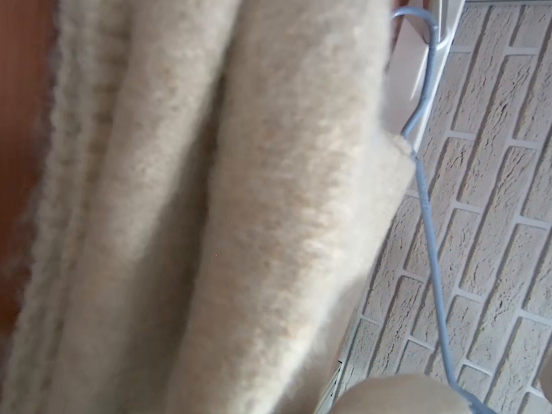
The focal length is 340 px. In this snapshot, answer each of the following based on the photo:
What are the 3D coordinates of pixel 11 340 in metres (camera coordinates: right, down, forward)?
(-0.062, 0.030, 0.069)

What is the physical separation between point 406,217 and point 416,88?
1.464 feet

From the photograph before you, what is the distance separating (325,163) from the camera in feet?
0.214

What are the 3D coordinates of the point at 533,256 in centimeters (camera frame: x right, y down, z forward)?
(42.3, 8.0, 68.6)

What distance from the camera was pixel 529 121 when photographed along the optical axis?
27.52 inches

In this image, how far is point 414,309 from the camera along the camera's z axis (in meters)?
0.742

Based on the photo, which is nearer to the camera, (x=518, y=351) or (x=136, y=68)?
(x=136, y=68)

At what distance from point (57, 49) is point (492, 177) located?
30.48 inches

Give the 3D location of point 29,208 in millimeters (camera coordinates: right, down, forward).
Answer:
(-52, 0, 64)

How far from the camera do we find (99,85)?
0.065 metres

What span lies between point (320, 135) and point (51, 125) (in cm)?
5.3

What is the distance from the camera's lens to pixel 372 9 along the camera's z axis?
67 millimetres

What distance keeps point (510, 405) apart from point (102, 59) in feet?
2.732

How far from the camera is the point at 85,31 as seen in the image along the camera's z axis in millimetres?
61

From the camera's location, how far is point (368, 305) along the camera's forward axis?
0.771 m

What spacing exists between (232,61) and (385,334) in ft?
2.540

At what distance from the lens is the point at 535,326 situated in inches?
26.76

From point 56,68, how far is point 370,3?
60 millimetres

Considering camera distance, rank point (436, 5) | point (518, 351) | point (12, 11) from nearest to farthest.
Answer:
point (12, 11) < point (436, 5) < point (518, 351)

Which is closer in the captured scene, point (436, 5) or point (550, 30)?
point (436, 5)

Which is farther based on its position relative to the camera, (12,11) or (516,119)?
(516,119)

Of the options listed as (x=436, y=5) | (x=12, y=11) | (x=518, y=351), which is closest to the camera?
(x=12, y=11)

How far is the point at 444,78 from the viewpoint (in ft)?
2.446
